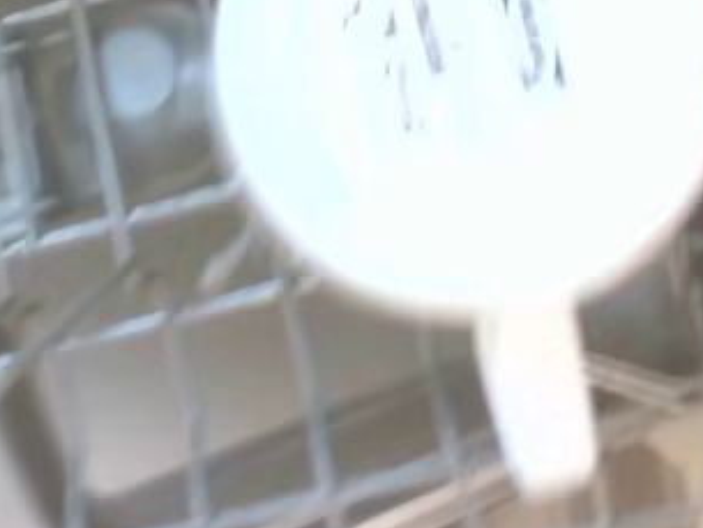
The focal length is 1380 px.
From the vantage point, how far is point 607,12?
9.02 inches

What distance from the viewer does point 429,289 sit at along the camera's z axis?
0.773 feet

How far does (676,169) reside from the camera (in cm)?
23.1

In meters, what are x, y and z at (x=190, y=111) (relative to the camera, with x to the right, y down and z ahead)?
(-0.040, -0.038, 0.344)

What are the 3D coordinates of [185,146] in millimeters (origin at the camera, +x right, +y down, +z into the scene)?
(-42, -30, 347)

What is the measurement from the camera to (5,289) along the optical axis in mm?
345

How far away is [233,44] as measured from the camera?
23.4cm

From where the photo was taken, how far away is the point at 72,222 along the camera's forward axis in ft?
1.13

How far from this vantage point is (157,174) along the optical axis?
0.35 m

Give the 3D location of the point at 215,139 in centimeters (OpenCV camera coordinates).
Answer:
(-3.4, -3.2, 34.7)

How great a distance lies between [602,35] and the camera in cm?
22.9

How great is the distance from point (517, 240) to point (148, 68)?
0.469ft

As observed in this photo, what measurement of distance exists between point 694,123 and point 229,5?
0.262 feet

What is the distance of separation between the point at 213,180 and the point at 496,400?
0.369ft

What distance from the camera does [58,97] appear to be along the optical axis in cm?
35.4
